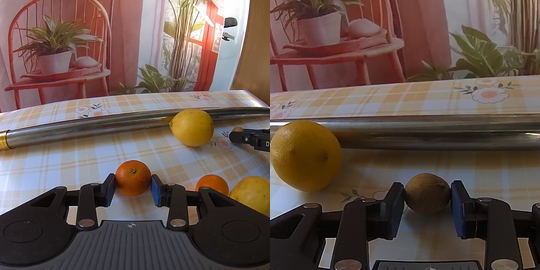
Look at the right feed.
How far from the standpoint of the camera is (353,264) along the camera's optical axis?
0.061 metres

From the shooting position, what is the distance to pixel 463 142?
195 millimetres

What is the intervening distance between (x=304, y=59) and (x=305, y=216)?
724 millimetres

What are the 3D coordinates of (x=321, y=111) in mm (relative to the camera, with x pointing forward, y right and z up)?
(313, -101, 28)

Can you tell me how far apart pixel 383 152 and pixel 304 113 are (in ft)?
0.496

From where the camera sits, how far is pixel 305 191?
7.56 inches

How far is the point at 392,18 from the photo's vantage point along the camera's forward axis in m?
0.577

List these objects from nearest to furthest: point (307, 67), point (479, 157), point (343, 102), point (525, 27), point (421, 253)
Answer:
point (421, 253), point (479, 157), point (343, 102), point (525, 27), point (307, 67)

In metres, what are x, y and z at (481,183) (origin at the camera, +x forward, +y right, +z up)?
(0.176, 0.052, -0.033)

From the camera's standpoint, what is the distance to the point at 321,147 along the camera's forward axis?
18.2 centimetres

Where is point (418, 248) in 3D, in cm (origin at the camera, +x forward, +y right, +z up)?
(14.7, 0.7, -6.7)

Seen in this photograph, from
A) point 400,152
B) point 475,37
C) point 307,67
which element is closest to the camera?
point 400,152

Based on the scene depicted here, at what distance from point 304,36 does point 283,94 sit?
343 mm

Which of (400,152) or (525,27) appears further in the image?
(525,27)

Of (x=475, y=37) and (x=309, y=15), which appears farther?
(x=309, y=15)

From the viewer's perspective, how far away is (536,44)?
49.7cm

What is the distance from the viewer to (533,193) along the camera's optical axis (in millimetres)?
157

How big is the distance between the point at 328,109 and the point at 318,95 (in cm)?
5.8

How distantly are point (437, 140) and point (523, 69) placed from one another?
439 mm

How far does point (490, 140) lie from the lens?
0.615 feet

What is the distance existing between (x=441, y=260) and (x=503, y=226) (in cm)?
7.4

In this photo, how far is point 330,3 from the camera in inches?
23.02

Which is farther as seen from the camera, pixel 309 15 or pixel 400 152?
pixel 309 15
